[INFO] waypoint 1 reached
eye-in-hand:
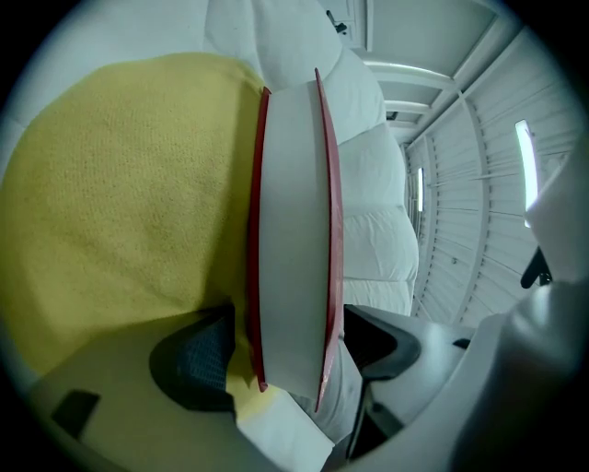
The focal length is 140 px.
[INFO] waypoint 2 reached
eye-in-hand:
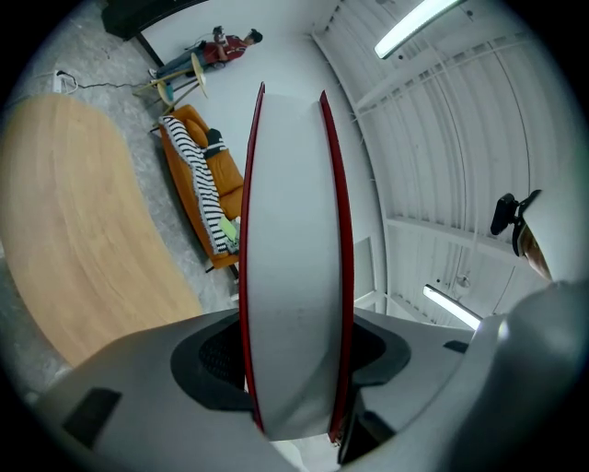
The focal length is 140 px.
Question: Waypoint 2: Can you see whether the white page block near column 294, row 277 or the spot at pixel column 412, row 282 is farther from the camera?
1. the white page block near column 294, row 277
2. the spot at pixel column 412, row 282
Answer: 2

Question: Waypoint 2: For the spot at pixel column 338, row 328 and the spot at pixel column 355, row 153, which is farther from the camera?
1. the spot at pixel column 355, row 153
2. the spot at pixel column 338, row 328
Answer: 1

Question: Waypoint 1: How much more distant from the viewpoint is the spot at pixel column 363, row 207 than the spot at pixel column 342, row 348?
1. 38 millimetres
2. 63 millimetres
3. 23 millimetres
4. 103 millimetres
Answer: 2

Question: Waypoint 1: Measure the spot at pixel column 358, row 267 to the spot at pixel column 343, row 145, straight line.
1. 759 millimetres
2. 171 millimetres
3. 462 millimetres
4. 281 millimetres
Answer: 4

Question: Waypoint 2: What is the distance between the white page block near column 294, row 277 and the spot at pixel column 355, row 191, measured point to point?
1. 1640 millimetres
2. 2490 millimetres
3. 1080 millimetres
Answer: 2

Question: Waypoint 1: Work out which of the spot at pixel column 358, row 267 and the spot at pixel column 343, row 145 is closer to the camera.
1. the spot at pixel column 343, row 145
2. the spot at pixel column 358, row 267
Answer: 1

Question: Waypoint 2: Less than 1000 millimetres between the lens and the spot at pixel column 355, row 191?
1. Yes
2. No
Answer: 2

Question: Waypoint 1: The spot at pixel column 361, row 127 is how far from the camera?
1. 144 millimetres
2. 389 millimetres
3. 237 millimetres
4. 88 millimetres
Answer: 3

